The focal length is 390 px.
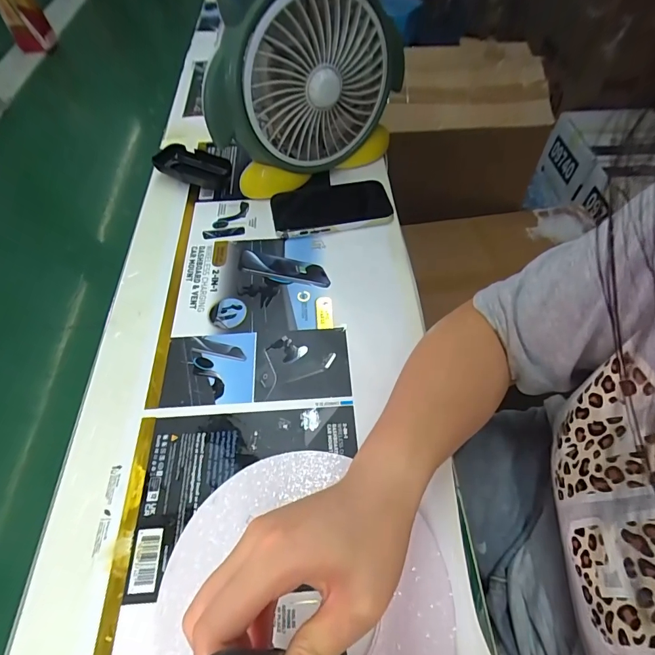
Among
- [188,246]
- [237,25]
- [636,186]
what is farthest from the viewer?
[636,186]

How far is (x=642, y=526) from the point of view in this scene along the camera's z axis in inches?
9.24

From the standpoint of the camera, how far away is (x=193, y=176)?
0.53m

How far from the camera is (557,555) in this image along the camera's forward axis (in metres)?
0.35

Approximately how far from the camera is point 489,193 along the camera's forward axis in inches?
37.97

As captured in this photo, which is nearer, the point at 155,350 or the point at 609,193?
the point at 155,350

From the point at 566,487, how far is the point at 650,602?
0.07 meters

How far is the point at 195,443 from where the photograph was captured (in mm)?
354

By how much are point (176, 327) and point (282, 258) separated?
5.76 inches

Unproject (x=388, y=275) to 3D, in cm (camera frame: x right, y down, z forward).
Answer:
(7.2, -6.2, 46.5)

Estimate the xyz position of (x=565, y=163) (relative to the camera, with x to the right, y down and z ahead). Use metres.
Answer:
(0.934, -0.643, 1.544)

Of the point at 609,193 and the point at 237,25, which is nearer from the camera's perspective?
the point at 237,25

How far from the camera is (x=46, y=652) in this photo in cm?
27.3

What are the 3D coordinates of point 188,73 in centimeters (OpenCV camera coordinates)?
(-27.3, -49.8, 77.0)

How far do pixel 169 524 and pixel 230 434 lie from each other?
0.274 feet

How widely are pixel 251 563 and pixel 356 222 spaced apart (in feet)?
1.31

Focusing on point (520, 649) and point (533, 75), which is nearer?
point (520, 649)

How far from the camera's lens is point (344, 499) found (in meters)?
0.21

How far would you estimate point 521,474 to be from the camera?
1.330ft

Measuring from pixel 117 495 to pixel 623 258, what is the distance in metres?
0.42

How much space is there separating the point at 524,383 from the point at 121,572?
0.36m

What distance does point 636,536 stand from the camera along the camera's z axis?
238 millimetres

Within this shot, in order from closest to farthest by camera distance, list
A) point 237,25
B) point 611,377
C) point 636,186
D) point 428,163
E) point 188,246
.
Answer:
point 611,377 < point 237,25 < point 188,246 < point 428,163 < point 636,186
